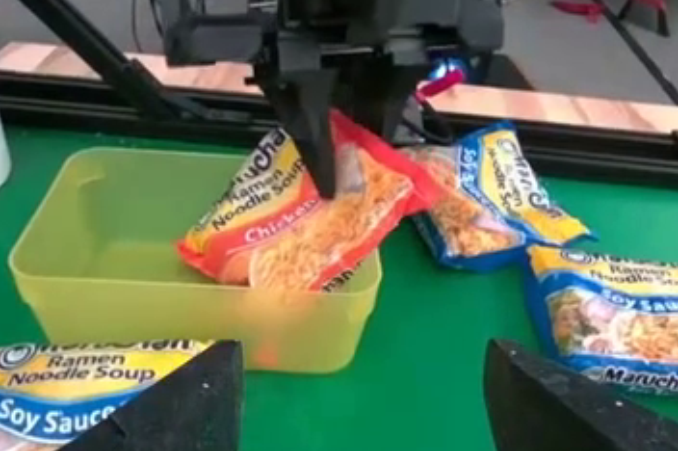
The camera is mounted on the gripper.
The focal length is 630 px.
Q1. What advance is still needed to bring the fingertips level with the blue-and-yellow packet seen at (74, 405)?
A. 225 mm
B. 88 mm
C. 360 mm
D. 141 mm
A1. D.

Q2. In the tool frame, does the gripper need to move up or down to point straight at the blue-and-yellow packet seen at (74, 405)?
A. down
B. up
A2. A.

